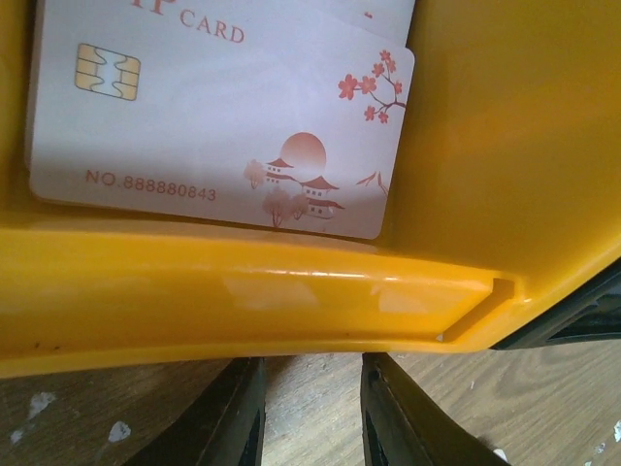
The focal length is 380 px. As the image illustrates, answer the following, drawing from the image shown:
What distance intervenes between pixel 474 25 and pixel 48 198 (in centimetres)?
10.7

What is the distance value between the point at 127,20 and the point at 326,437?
0.385ft

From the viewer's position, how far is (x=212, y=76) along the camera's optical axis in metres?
0.085

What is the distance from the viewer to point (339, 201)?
10.4 centimetres

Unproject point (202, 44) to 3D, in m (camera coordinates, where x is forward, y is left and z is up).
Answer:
(0.084, 0.024, 0.043)

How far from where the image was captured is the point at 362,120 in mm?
103

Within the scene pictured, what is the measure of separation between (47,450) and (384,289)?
0.081 meters

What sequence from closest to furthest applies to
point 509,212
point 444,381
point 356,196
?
1. point 509,212
2. point 356,196
3. point 444,381

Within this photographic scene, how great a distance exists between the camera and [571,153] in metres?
0.074

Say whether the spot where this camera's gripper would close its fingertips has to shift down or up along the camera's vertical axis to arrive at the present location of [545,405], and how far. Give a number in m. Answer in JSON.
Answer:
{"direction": "down", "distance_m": 0.036}

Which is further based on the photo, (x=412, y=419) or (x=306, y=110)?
(x=306, y=110)

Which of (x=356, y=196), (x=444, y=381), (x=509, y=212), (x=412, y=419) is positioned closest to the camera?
(x=412, y=419)

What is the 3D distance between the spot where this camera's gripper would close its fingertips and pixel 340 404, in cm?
2.7

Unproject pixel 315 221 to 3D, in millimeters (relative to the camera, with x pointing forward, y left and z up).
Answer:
(102, -2, 4)

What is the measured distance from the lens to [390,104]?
0.346 ft

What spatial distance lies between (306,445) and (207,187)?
78mm

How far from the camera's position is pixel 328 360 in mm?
114

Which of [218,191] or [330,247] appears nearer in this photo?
[330,247]

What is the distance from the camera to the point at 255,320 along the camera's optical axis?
0.063 metres

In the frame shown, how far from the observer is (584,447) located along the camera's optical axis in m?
0.169

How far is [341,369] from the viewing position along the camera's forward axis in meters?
0.115

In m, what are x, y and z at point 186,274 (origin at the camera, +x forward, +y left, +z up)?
(0.053, 0.017, -0.005)

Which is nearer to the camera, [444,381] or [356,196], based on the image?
[356,196]

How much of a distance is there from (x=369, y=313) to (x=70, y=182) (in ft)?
0.213

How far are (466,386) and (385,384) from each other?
0.082 m

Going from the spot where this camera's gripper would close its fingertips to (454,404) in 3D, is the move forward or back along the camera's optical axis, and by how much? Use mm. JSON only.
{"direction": "forward", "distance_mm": 40}

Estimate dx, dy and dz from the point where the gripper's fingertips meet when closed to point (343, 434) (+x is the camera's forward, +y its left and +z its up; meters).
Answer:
(0.020, -0.010, -0.026)
